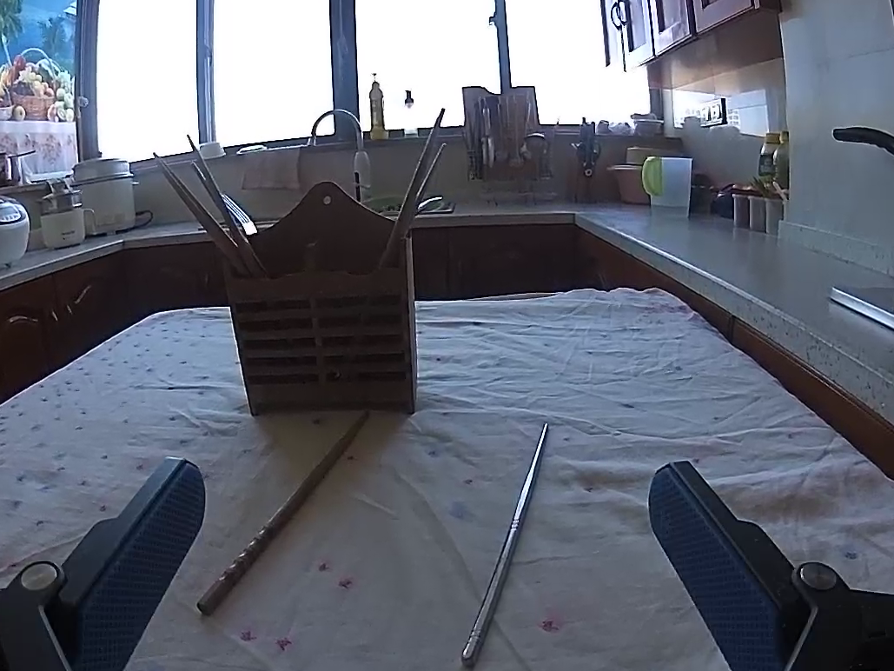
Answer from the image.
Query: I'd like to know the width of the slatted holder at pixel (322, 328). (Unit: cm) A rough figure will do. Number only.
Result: 15
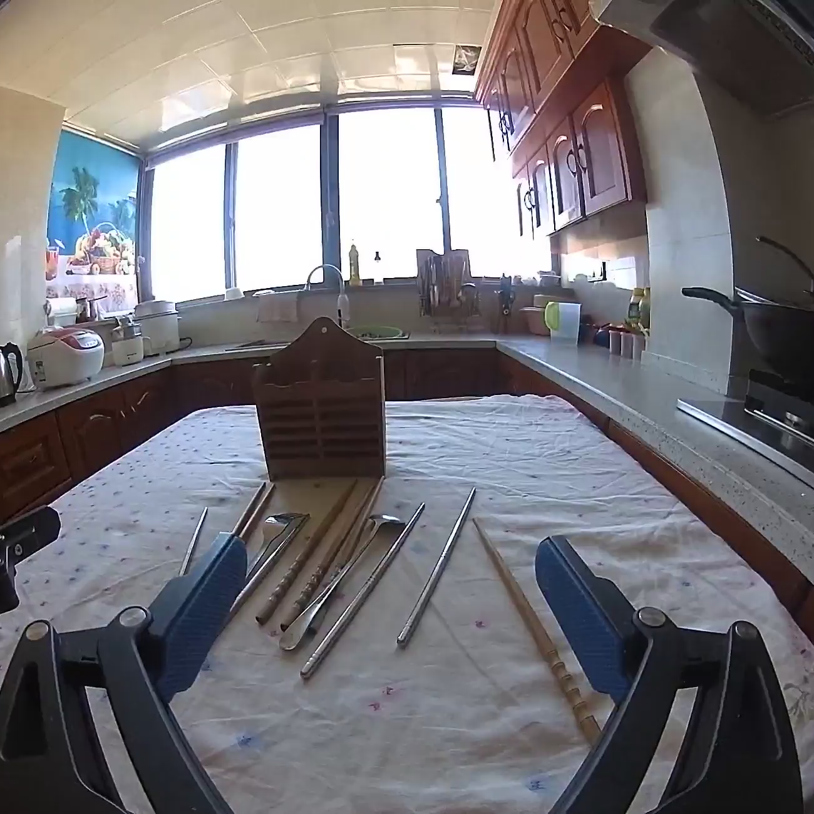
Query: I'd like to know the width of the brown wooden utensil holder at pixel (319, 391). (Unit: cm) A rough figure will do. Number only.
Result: 15
